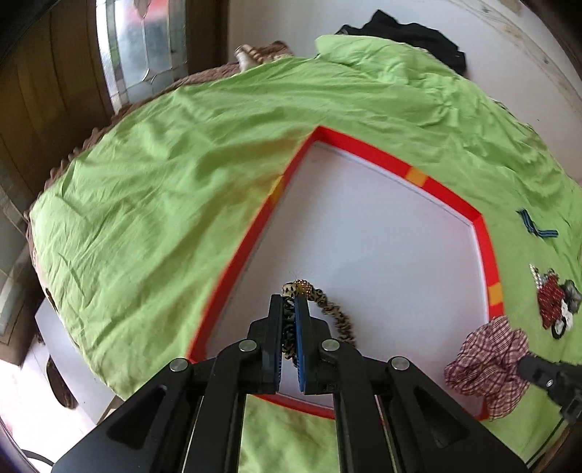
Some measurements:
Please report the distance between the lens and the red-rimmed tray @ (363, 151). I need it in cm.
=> Depth: 24.4 cm.
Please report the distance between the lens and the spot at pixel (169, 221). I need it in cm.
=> Depth: 16.8 cm.
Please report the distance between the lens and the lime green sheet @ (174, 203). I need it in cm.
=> Depth: 17.8 cm.
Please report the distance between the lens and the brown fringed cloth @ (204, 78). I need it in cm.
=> Depth: 39.7 cm.
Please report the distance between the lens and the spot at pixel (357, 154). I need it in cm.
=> Depth: 25.1 cm.
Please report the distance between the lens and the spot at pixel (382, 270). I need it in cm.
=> Depth: 17.8 cm.
